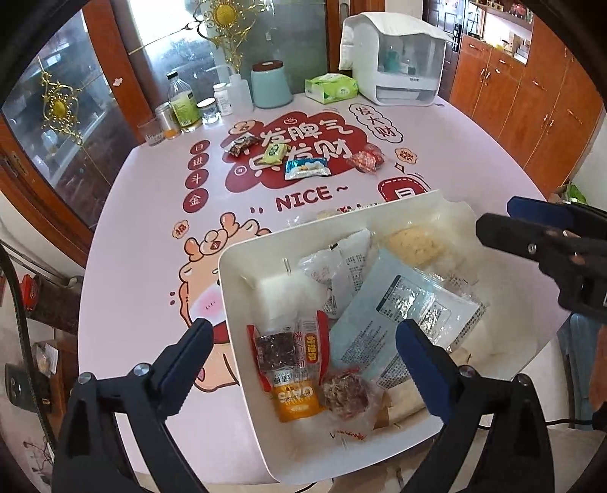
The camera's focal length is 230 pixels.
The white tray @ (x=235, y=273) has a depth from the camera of 26.3 cm.
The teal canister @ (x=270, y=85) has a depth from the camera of 50.9 cm.
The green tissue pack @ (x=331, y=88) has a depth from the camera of 52.4 cm.
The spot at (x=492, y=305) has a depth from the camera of 23.0 cm.
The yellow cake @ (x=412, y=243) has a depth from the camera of 28.6 cm.
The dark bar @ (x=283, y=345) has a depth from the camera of 23.2 cm.
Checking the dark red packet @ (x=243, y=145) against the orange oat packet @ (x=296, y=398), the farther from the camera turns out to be the dark red packet.
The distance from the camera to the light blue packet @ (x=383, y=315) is 22.4 cm.
